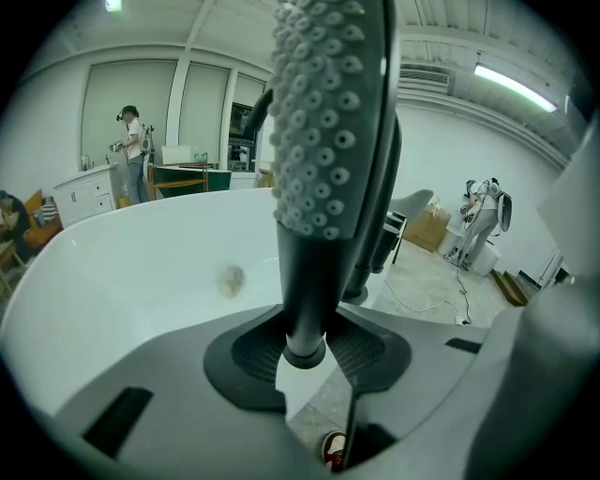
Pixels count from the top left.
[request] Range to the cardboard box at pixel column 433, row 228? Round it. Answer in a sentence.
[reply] From the viewpoint of this photo, the cardboard box at pixel column 433, row 228 is 1.61m away.
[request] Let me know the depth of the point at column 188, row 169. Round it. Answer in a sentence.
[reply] Measured from the camera, the point at column 188, row 169 is 1.42m away.
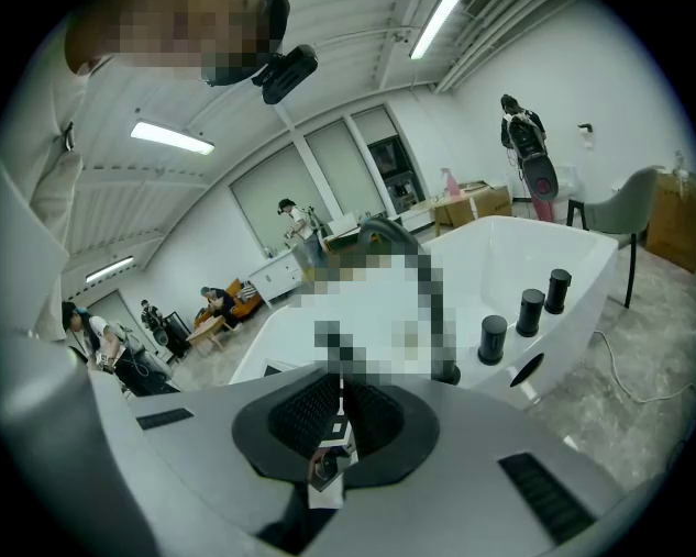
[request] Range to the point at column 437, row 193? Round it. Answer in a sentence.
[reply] From the viewpoint of this photo, the point at column 437, row 193 is 2.65m away.
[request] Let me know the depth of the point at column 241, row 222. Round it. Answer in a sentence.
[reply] Measured from the camera, the point at column 241, row 222 is 2.74m away.
